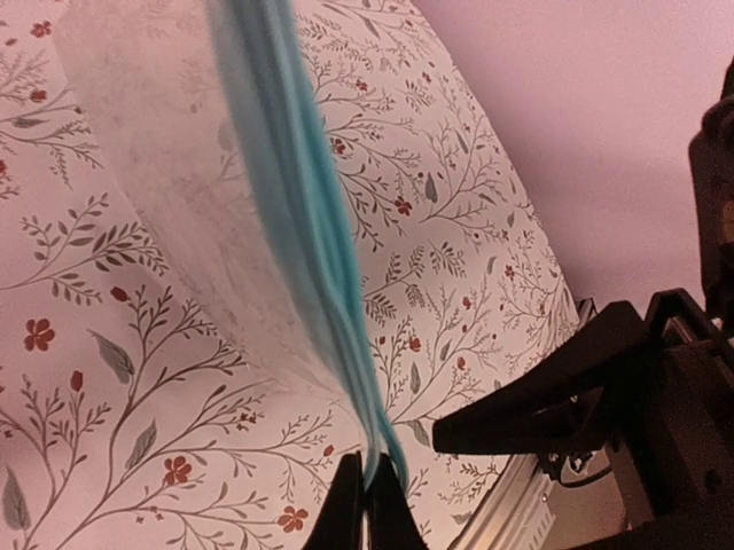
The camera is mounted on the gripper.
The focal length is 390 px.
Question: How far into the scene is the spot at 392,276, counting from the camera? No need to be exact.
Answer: 30 centimetres

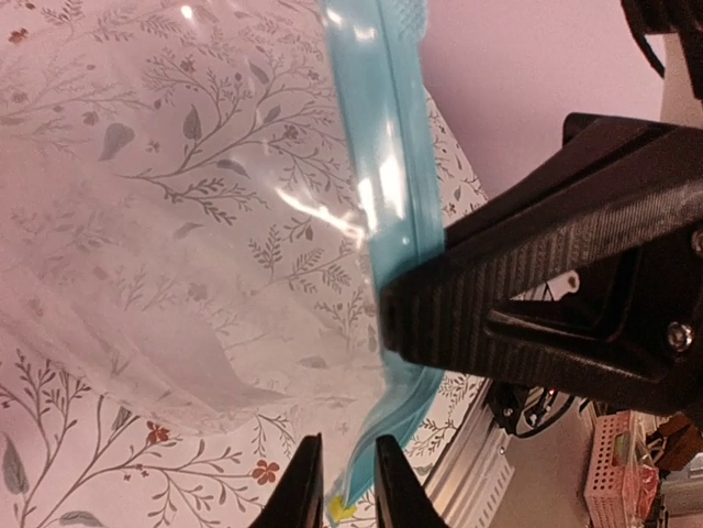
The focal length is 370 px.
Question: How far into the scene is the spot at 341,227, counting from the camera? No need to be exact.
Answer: 31 centimetres

